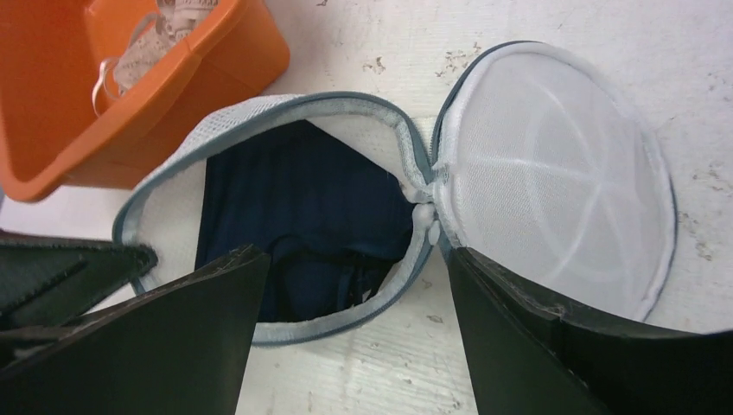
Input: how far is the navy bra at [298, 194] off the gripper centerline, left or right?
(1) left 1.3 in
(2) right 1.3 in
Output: (1)
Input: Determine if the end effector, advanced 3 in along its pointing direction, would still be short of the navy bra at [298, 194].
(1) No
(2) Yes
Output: (1)
